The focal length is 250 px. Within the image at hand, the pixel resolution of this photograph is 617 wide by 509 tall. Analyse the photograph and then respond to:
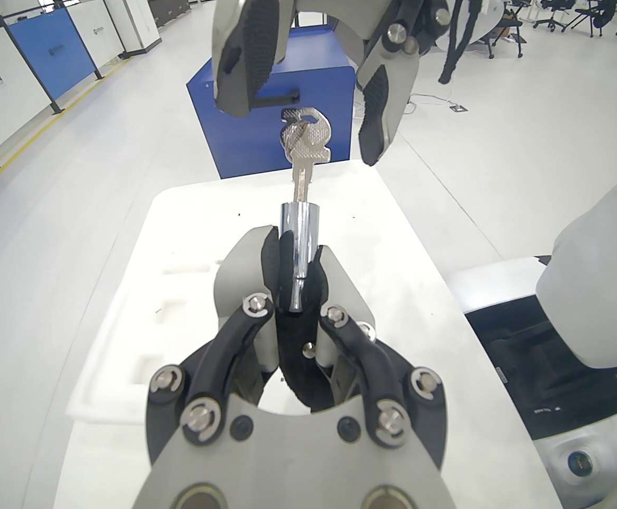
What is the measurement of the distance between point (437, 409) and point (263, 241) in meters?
0.08

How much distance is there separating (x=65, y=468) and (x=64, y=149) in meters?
3.07

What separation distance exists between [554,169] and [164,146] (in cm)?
290.7

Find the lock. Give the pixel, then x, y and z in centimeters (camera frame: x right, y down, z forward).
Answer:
(299, 221), at (-0.4, -1.5, 11.6)

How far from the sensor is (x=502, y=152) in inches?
67.86

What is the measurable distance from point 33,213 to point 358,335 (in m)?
2.52

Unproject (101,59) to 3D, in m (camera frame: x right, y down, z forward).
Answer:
(-3.473, -3.284, 3.723)

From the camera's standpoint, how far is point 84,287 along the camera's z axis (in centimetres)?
119.1

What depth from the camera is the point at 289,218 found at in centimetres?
11.6

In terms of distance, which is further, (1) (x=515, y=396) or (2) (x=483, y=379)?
(1) (x=515, y=396)

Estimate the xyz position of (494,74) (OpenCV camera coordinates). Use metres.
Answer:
(2.043, -1.974, 2.627)

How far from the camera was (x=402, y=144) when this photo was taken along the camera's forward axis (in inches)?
72.38

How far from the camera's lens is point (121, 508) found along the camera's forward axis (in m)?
0.26

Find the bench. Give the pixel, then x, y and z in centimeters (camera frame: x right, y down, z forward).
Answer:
(186, 221), at (-28.7, -7.7, 57.7)

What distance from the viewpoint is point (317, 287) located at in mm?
109

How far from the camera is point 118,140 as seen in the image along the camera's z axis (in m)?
2.18

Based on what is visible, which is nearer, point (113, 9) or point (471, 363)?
point (471, 363)

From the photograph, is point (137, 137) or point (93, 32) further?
point (93, 32)

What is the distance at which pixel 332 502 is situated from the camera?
0.05 meters

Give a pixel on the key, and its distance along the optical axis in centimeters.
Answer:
[307, 142], 13.0 centimeters
